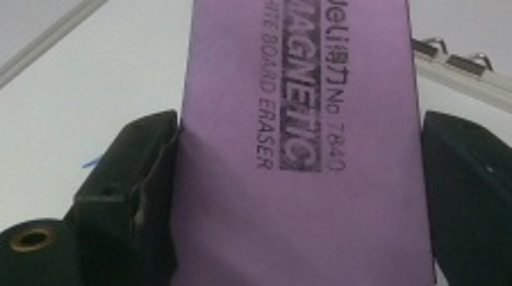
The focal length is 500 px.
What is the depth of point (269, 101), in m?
0.097
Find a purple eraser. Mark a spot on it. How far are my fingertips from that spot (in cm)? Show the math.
Where the fingertips would meet: at (288, 153), depth ≈ 11.2 cm
Purple eraser: at (306, 273), depth ≈ 8.6 cm
Forward = object depth - fingertip depth = 8.6 - 11.2 = -2.6 cm
Right of the fingertips ≈ 0.1 cm
Down from the fingertips ≈ 2.0 cm
Total distance = √(forward² + right² + down²) = √((-2.6)² + 0.1² + 2.0²) = 3.3 cm
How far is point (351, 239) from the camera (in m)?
0.088
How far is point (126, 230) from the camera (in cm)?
6.9
